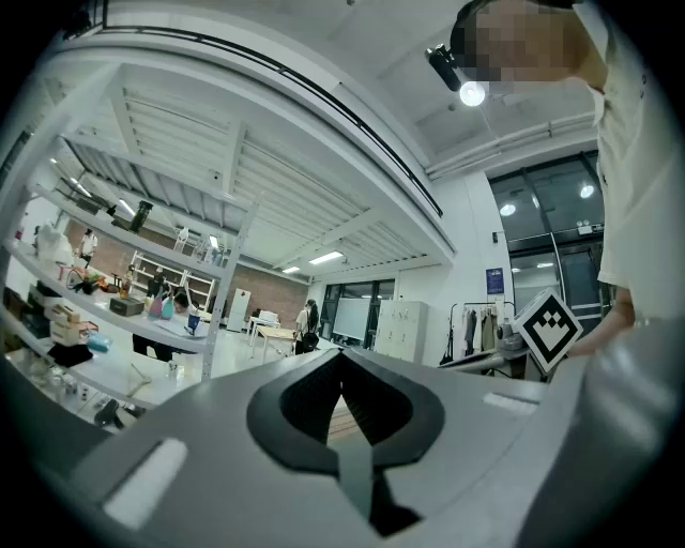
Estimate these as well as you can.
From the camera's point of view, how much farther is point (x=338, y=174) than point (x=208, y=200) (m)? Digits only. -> 0.63
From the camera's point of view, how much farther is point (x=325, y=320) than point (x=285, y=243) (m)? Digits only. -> 1.51
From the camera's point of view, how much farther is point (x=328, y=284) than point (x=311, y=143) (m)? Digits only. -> 4.52
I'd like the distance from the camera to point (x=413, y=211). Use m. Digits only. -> 1.99
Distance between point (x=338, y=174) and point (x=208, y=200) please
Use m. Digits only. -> 1.17
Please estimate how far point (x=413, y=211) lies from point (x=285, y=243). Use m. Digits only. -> 3.16
